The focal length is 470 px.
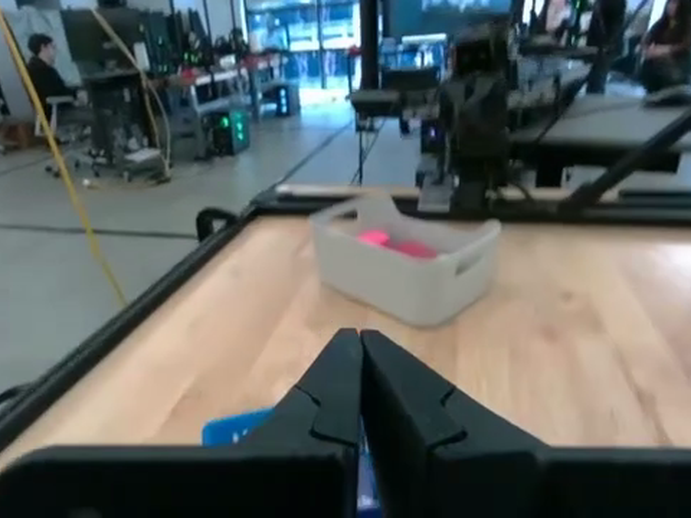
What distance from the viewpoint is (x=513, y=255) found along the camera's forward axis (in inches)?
25.47

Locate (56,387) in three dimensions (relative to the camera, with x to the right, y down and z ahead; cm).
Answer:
(-27.2, 12.1, 41.7)

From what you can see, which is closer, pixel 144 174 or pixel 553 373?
pixel 553 373

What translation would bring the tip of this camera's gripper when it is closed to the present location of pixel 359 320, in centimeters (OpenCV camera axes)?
(1.2, 4.7, 40.8)

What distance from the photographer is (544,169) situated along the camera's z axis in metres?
1.021

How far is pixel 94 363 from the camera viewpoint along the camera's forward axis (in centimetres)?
45.9

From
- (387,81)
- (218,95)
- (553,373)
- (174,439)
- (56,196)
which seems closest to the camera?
(174,439)

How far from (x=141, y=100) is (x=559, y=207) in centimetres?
439.8

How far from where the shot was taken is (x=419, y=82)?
1168 mm

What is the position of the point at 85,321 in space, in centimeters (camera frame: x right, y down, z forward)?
(-124.4, 29.9, 213.8)

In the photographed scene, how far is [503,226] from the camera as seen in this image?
0.739 meters

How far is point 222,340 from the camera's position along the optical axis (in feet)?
1.618

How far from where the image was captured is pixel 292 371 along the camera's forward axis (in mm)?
441

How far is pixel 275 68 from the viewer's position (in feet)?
15.942

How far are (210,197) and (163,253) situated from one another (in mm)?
1050

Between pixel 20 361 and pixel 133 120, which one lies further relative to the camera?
pixel 133 120

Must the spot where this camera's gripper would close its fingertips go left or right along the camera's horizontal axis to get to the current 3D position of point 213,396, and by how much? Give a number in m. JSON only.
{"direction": "left", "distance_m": 0.122}

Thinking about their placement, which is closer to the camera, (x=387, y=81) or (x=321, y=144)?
(x=387, y=81)

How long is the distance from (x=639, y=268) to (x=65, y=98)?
4.875m

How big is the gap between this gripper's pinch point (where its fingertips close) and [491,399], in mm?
328

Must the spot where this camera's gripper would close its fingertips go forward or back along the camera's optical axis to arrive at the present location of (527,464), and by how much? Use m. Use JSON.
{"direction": "back", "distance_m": 0.072}

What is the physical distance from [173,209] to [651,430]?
3.579 meters

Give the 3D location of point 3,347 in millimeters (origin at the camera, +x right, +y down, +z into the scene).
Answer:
(-1530, 396, 1964)

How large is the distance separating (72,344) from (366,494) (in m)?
2.088

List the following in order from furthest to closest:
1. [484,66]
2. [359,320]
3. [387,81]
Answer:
[387,81] → [484,66] → [359,320]

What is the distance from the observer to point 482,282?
53.6 centimetres

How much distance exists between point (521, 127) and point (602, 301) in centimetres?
57.6
